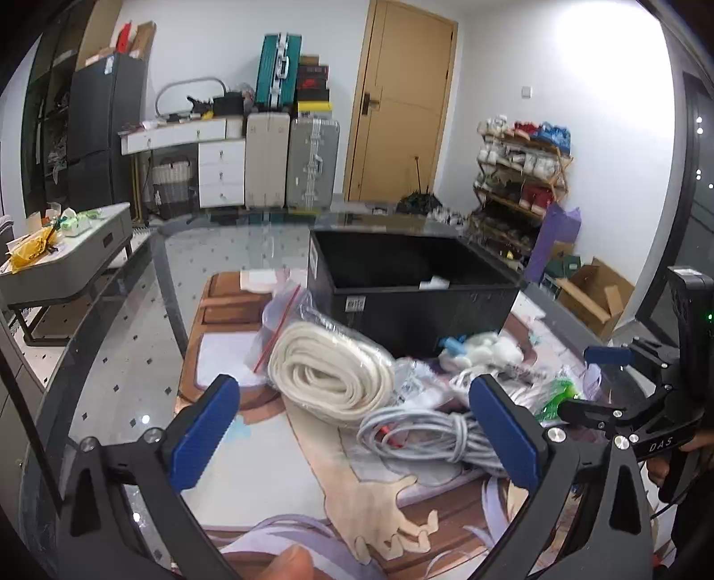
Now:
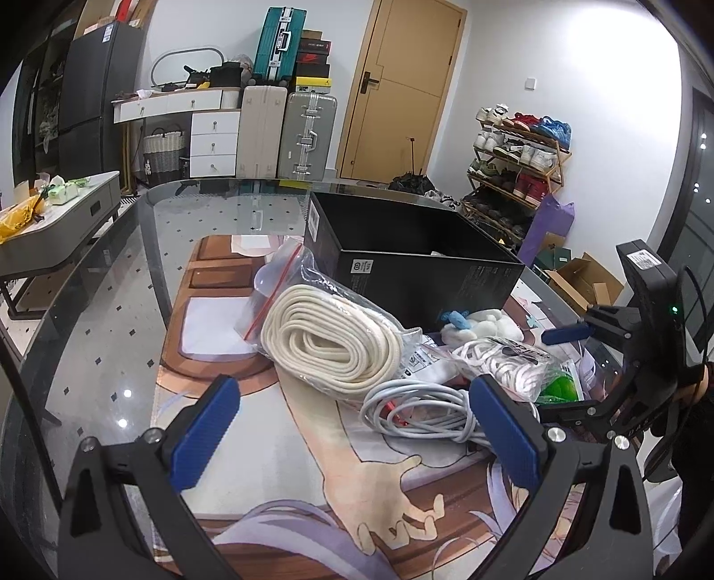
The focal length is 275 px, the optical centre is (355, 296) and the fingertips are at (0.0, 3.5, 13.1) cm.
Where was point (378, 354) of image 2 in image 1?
[371, 385]
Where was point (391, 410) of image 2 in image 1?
[385, 434]
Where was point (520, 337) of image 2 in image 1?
[519, 358]
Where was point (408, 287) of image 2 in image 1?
[402, 319]
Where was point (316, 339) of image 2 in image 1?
[315, 372]
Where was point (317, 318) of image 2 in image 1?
[316, 353]
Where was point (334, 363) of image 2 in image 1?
[333, 394]
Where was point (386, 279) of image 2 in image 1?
[380, 314]
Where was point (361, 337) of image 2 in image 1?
[355, 370]
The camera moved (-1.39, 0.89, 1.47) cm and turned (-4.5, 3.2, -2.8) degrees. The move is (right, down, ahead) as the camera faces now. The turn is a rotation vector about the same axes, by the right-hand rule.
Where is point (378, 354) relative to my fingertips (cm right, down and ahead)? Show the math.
In image 1: (371, 385)
Lens distortion: small
With the camera's turn undone = (371, 385) rotated by (4.5, -3.2, 2.8) degrees = (352, 362)
Disparity in x = 352 - 378 = -26 px
Pixels from centre = 352 - 355 = -3 px
Depth = (focal length * move right - pixels from centre * move ahead) / disparity = (275 * (-1.39) - (-3) * 1.47) / (-26) = (-382.25 - (-4.41)) / (-26) = -377.84 / (-26) = 14.5 cm
Right of the camera = (x - centre x) * depth / focal length = (378 - 355) * 14.5 / 275 = 1.2 cm
Down from the camera = (y - centre y) * depth / focal length = (354 - 296) * 14.5 / 275 = 3.1 cm
From the fingertips = (right, down, depth) - fingertips = (1.2, 3.1, 14.5) - (0.0, 3.5, 13.1) = (1.2, -0.4, 1.4) cm
Between the fingers? maybe
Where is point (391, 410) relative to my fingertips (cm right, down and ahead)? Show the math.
In image 1: (385, 434)
Lens distortion: small
With the camera's turn undone = (385, 434) rotated by (4.5, -3.2, 2.8) degrees = (363, 408)
Disparity in x = 363 - 391 = -28 px
Pixels from centre = 363 - 355 = 8 px
Depth = (focal length * move right - pixels from centre * move ahead) / disparity = (275 * (-1.39) - 8 * 1.47) / (-28) = (-382.25 - 11.76) / (-28) = -394.01 / (-28) = 14.1 cm
Right of the camera ~ 2.0 cm
Down from the camera ~ 6.3 cm
From the fingertips = (right, down, depth) - fingertips = (2.0, 6.3, 14.1) - (0.0, 3.5, 13.1) = (2.0, 2.8, 1.0) cm
Between the fingers? no
